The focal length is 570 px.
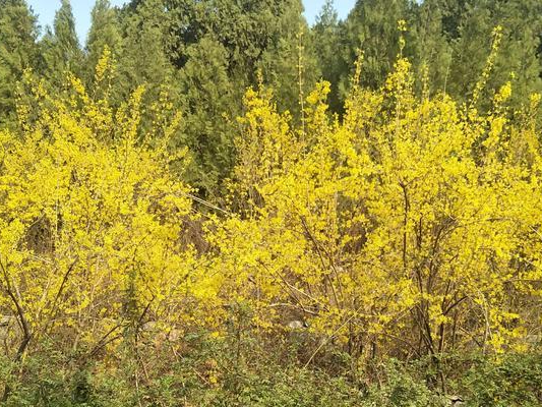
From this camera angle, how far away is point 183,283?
14.1 feet

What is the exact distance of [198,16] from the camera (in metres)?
19.8

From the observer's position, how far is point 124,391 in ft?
12.9

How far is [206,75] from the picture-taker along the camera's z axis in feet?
35.3

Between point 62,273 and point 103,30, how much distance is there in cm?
730

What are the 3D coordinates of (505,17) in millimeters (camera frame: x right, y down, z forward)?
(5999, -4738, 14454)

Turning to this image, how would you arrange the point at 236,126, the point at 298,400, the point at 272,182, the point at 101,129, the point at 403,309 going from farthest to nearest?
the point at 236,126 → the point at 101,129 → the point at 272,182 → the point at 403,309 → the point at 298,400

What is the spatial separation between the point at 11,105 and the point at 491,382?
1088 cm

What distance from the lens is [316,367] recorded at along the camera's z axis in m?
4.95

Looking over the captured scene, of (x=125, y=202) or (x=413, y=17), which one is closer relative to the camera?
(x=125, y=202)

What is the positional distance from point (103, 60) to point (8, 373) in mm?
4287

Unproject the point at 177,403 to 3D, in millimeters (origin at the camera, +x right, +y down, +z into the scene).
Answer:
(-632, 1350, 3857)

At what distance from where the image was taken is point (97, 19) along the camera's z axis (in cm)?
1089

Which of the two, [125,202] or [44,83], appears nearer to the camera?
[125,202]

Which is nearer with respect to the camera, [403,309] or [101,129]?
[403,309]

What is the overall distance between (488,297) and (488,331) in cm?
95

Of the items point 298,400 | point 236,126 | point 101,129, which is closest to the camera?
point 298,400

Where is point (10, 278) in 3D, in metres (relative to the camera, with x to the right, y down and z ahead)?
(-1.97, 0.57, 4.35)

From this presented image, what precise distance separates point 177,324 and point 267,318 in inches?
36.3

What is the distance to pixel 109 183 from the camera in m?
5.04

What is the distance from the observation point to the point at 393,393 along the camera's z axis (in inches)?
141

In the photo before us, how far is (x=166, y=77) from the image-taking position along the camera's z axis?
33.1 ft

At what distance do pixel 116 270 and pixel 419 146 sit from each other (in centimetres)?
299
